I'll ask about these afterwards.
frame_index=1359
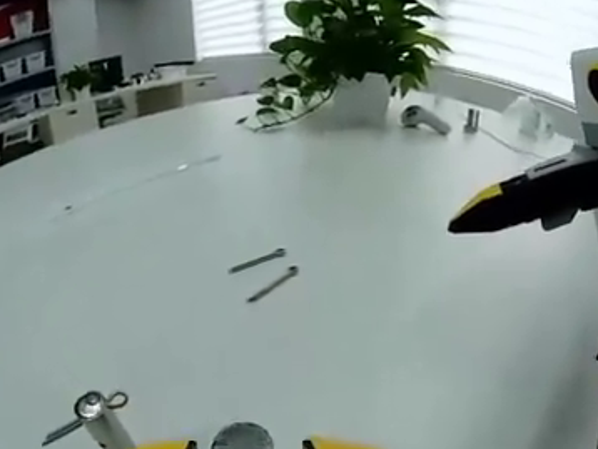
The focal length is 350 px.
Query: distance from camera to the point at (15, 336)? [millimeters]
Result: 197mm
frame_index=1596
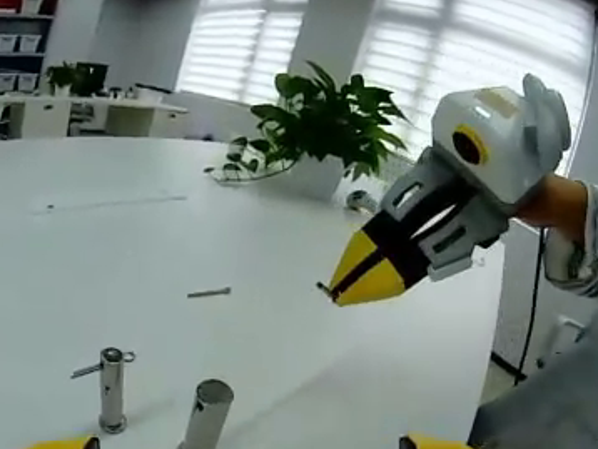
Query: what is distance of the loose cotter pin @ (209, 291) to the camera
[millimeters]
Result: 362mm
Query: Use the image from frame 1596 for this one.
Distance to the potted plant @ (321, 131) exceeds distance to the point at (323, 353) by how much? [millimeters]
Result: 541mm
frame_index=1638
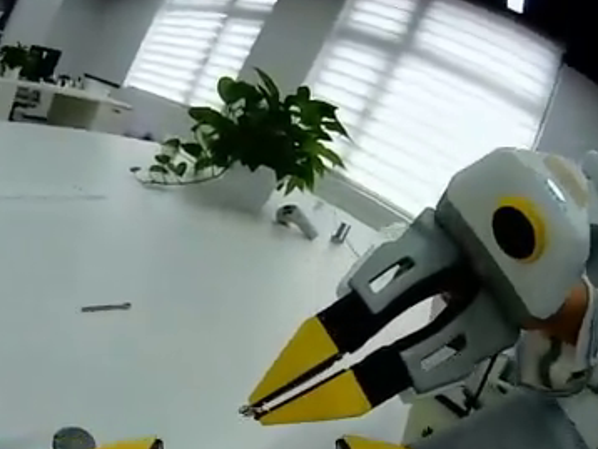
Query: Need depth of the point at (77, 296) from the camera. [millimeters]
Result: 280mm
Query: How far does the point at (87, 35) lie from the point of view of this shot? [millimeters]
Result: 4096mm
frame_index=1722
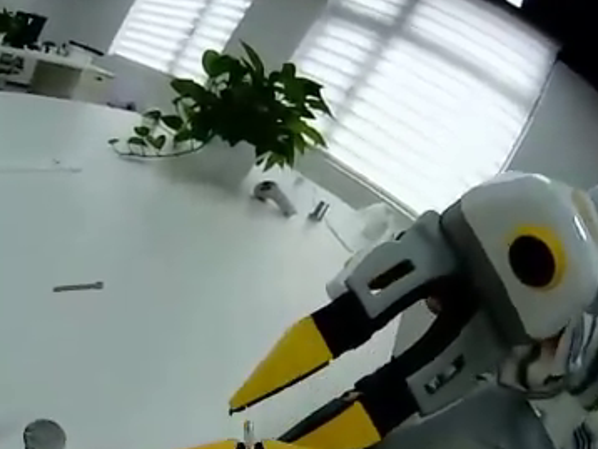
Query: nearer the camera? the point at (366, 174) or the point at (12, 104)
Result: The point at (12, 104)
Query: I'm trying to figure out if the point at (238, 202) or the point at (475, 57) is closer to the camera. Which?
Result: The point at (238, 202)
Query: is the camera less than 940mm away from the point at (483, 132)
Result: No
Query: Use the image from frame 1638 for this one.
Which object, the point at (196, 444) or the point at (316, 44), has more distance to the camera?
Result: The point at (316, 44)
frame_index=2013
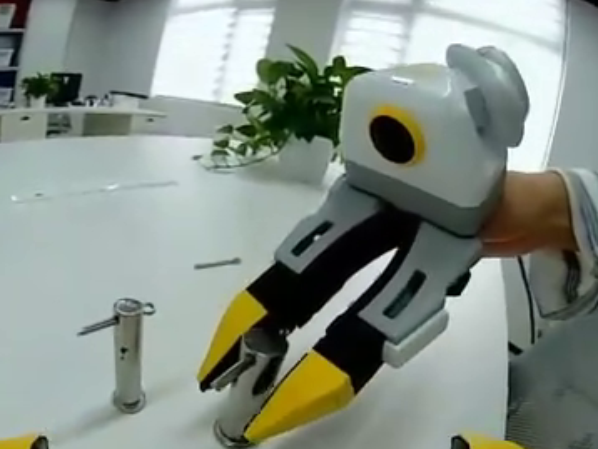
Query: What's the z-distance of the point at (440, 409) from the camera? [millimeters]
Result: 220mm
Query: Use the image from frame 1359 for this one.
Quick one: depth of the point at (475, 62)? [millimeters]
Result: 1940mm
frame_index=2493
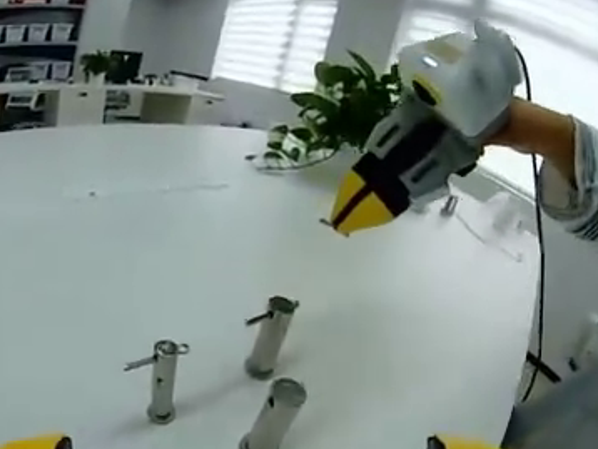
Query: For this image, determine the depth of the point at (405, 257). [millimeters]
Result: 588mm
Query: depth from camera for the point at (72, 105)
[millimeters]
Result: 2312mm
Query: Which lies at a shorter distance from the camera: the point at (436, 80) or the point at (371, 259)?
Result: The point at (436, 80)
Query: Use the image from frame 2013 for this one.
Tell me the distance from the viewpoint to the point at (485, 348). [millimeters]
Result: 334mm
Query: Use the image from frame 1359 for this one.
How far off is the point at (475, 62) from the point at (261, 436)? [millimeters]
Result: 2479mm
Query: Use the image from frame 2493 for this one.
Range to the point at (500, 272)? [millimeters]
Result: 735mm
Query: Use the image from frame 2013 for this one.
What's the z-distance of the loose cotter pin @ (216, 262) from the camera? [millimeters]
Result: 339mm
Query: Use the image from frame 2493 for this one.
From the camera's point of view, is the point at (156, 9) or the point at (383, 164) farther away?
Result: The point at (156, 9)
